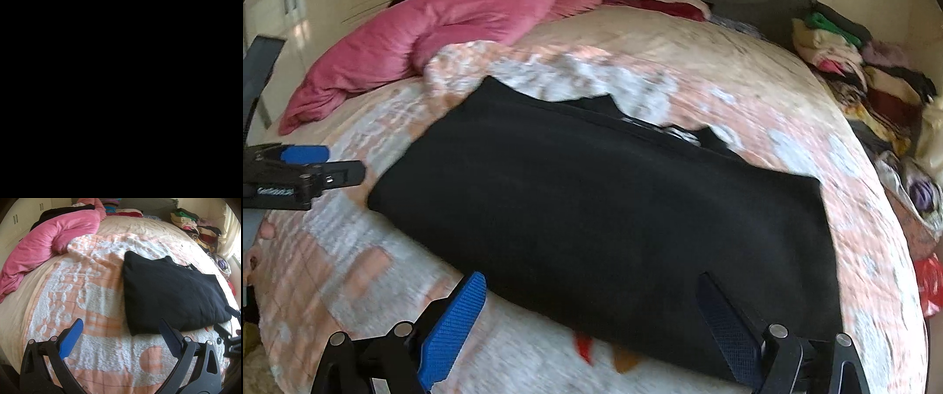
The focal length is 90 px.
straight-line distance point (63, 297) to point (69, 230) (metres) = 0.37
proximity winner point (69, 230) vs point (128, 360) = point (128, 360)
camera distance difference point (105, 252) vs point (76, 332) (metres) = 0.23
